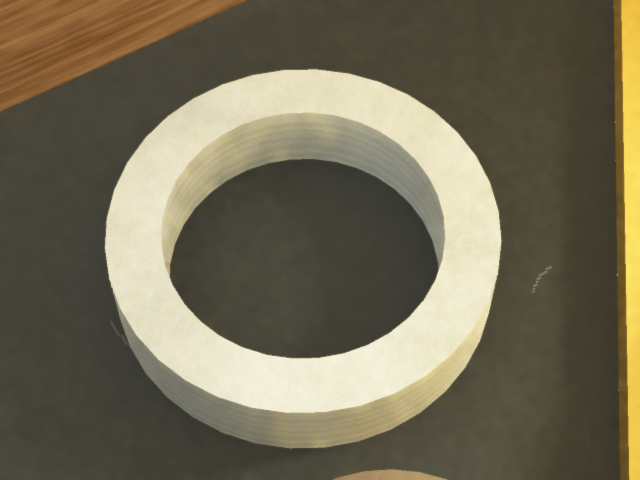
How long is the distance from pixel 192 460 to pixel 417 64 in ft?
0.47

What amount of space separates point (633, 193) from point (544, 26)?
72mm

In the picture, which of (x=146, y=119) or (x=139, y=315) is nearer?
(x=139, y=315)

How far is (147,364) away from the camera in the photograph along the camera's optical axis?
1.259 feet

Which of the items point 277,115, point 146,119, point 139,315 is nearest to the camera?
point 139,315

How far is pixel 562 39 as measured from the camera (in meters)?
0.45

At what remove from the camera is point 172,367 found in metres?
0.37

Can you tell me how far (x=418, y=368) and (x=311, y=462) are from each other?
4.0 cm

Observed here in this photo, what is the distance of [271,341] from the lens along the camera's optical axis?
15.66 inches

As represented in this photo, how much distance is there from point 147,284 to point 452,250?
81 mm

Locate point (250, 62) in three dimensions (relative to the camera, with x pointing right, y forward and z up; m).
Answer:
(-0.021, 0.445, 0.054)

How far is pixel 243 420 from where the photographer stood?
37.2 cm

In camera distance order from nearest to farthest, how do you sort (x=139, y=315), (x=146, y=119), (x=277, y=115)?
(x=139, y=315), (x=277, y=115), (x=146, y=119)

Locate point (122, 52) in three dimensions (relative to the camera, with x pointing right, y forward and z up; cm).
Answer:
(-12.4, 91.1, 11.8)

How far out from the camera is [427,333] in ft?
1.22

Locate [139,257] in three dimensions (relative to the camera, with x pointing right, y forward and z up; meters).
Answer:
(-0.048, 0.383, -0.005)

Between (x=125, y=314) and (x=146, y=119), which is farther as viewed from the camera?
(x=146, y=119)

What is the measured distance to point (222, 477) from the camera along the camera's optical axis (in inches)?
14.89

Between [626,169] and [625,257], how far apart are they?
0.094 feet

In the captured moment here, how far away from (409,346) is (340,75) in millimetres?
87

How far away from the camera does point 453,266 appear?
1.253ft

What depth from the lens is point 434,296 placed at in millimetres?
377
